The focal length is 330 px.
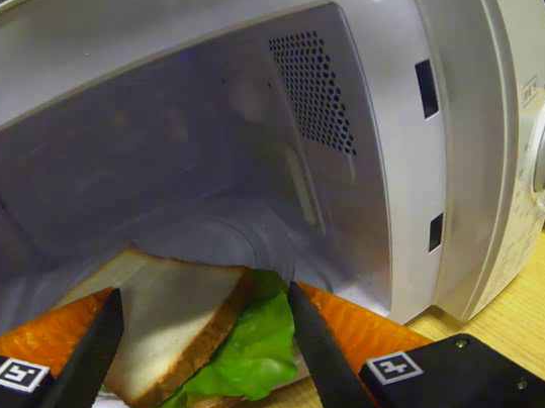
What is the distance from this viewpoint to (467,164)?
11.7 cm

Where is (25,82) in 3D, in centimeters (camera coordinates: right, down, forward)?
(-5.9, -3.3, 5.6)

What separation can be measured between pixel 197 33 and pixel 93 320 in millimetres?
124

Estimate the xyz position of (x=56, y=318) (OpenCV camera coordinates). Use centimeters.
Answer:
(-8.3, 5.8, 10.4)

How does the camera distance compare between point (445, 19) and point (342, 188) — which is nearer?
point (445, 19)

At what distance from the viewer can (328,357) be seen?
102mm

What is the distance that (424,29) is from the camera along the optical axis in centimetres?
9.4

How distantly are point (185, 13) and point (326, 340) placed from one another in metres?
0.125

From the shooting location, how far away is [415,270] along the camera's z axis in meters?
0.159

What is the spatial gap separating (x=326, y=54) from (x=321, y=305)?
0.381ft

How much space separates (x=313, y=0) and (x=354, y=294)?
0.174 metres

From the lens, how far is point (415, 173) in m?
0.123

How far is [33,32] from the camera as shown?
0.051 metres

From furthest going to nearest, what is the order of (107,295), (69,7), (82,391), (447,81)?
(107,295) > (447,81) > (82,391) > (69,7)

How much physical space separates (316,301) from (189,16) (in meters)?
0.135

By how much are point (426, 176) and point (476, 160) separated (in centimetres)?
2.4

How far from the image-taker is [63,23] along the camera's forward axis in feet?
0.175

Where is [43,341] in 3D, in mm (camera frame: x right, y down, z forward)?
(-76, 61, 85)

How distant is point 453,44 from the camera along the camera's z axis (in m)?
0.088

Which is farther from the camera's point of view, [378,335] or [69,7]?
[378,335]

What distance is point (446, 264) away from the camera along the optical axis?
161mm

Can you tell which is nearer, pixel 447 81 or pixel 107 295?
pixel 447 81

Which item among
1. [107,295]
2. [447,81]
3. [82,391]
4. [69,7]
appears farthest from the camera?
[107,295]
